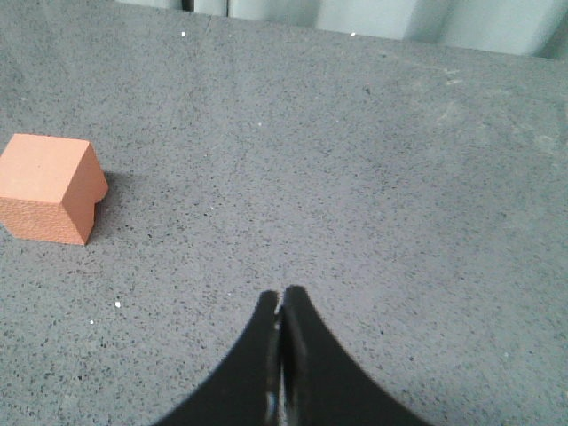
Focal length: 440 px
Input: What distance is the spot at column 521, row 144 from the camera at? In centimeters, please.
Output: It's 48 centimeters away.
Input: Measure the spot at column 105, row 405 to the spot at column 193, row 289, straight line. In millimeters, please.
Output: Somewhere around 96 millimeters.
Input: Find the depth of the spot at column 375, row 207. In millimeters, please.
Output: That's 408 millimeters.
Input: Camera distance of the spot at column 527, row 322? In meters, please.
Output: Looks like 0.35 meters.
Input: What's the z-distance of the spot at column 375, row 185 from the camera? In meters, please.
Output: Roughly 0.42 meters.
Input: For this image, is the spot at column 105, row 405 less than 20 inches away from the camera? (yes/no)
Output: yes
